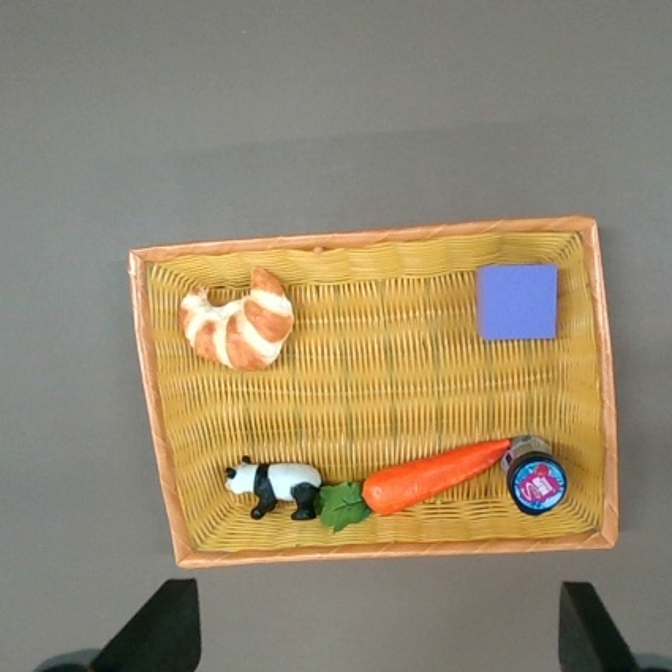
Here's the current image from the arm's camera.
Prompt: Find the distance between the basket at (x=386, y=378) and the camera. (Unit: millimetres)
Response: The basket at (x=386, y=378) sits about 585 mm away.

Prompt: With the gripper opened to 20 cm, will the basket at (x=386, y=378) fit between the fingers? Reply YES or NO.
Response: NO

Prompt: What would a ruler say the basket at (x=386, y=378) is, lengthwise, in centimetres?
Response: 40.1 cm.

